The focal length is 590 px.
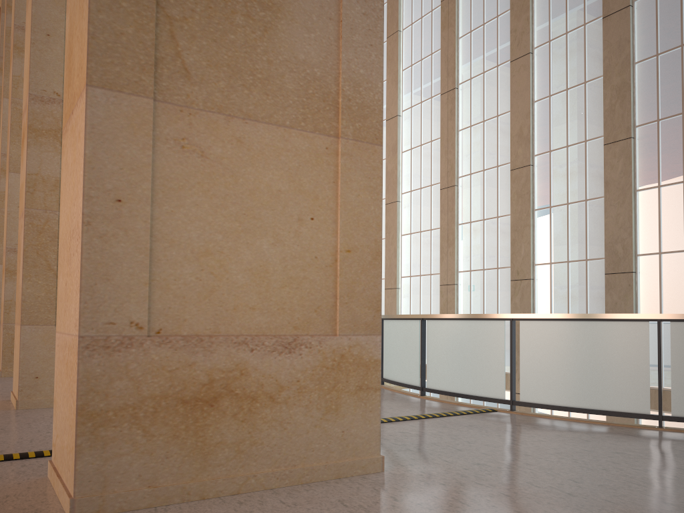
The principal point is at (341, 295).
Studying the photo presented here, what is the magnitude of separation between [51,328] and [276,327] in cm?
669

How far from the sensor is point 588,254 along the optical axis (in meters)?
16.5

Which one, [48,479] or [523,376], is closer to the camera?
[48,479]

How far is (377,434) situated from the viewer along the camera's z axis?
6316 millimetres

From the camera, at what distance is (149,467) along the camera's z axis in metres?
5.05

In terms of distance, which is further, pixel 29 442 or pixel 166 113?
pixel 29 442

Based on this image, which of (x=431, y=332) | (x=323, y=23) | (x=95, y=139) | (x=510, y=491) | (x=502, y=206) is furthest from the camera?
(x=502, y=206)

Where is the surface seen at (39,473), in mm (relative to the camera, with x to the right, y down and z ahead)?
(-3116, 1835, 6094)

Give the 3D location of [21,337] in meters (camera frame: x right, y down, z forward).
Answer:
(-5.62, 0.74, 10.36)

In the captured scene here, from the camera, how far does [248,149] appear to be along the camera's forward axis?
18.6ft

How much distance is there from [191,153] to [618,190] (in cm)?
1346

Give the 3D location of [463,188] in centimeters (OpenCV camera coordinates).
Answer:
(426, -374, 2076)

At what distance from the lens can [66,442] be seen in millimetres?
5138

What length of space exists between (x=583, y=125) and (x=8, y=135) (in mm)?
16397

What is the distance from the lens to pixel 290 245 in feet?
19.3

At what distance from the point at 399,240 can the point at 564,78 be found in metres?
8.72

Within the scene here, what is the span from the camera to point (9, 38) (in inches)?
869

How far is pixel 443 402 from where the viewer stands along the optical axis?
11833 millimetres

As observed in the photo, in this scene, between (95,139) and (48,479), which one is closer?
(95,139)

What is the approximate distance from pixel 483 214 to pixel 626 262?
18.1 feet

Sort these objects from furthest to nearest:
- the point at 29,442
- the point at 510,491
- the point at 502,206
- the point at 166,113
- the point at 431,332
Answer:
the point at 502,206, the point at 431,332, the point at 29,442, the point at 510,491, the point at 166,113

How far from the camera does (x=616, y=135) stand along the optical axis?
1568 cm

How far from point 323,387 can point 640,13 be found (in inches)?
584
